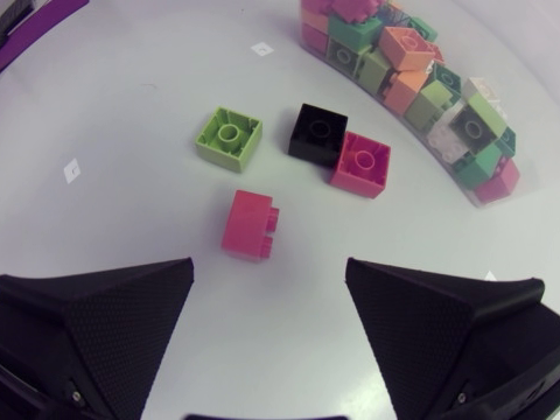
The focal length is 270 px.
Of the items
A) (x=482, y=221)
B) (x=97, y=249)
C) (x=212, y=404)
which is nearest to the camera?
(x=212, y=404)

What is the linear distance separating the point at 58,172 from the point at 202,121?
13.5 cm

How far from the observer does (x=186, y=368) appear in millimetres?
132

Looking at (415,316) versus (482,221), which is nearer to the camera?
(415,316)

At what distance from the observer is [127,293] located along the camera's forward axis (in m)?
0.06

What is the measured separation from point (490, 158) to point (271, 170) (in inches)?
6.06

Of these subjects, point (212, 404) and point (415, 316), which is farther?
point (212, 404)

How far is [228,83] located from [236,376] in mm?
212

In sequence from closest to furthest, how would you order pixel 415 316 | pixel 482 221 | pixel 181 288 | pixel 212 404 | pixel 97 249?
pixel 415 316 → pixel 181 288 → pixel 212 404 → pixel 97 249 → pixel 482 221

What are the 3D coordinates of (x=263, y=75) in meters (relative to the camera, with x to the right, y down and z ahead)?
(-0.014, -0.112, 0.201)

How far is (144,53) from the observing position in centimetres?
20.9

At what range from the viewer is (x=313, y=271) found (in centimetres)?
15.6

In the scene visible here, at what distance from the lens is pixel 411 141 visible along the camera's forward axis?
189 mm

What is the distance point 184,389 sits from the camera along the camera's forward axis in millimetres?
128

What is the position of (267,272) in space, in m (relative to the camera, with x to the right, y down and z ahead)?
(-0.007, 0.037, 0.154)

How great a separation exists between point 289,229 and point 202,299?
0.07 metres

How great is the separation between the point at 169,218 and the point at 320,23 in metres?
0.19

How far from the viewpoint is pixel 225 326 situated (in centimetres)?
14.3

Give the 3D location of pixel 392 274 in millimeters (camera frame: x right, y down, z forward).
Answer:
(36, 21, 79)

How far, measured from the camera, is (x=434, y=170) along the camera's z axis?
18.3 centimetres

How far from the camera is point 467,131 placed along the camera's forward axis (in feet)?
0.46

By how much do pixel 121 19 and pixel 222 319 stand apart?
1.210 feet

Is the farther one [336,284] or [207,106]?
[207,106]
